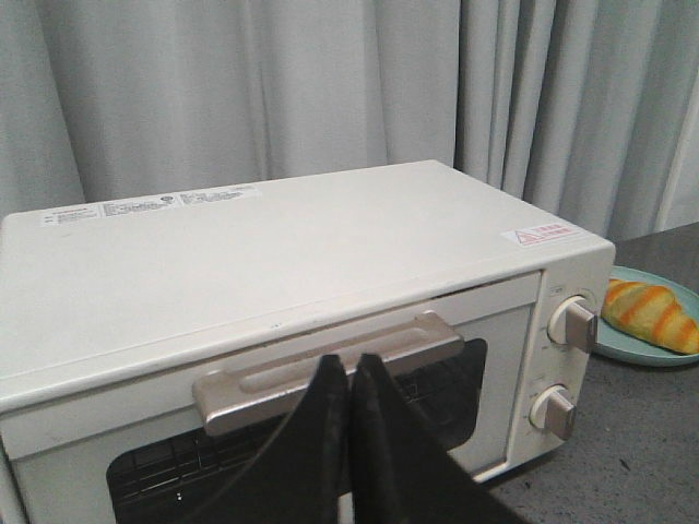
- The oven @ (170, 321), left or right of the fingertips, and how much?
A) 8 cm to the left B) 8 cm to the right
- A
